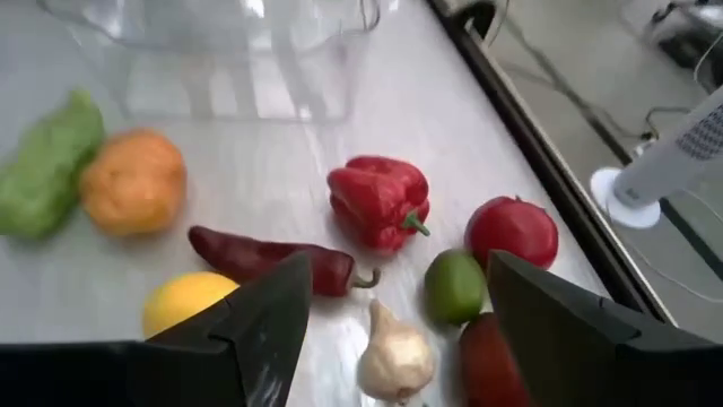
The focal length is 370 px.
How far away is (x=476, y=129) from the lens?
1.437 ft

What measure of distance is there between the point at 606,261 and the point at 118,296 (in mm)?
416

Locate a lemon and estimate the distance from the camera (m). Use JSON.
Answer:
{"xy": [185, 300], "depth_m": 0.234}

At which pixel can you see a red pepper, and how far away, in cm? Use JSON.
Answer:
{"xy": [379, 202], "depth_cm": 28.5}

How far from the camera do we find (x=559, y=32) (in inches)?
88.67

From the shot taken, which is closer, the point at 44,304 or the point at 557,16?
the point at 44,304

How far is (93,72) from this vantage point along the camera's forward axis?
0.410 metres

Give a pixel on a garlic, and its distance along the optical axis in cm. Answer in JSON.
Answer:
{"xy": [394, 356], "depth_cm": 25.0}

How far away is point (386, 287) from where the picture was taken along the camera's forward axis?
0.995 ft

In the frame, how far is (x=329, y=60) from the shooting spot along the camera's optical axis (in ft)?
1.572

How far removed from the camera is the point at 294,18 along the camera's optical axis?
52.7 cm

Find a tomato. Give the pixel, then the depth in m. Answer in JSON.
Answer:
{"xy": [513, 231], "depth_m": 0.283}

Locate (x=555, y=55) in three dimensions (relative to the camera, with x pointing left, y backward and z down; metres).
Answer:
(-1.108, -2.085, -0.856)

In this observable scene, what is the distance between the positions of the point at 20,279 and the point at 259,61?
326 mm

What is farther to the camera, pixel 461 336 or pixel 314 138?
pixel 314 138

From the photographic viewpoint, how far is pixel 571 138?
1670 mm

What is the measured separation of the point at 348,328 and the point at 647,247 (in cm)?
152.8

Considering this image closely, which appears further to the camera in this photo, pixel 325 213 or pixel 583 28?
pixel 583 28

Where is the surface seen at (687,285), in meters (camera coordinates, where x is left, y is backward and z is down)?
(-1.151, -1.282, 0.285)

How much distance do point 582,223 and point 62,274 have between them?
1.495ft

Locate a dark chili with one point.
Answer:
(271, 259)

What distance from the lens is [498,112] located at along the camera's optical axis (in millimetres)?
463
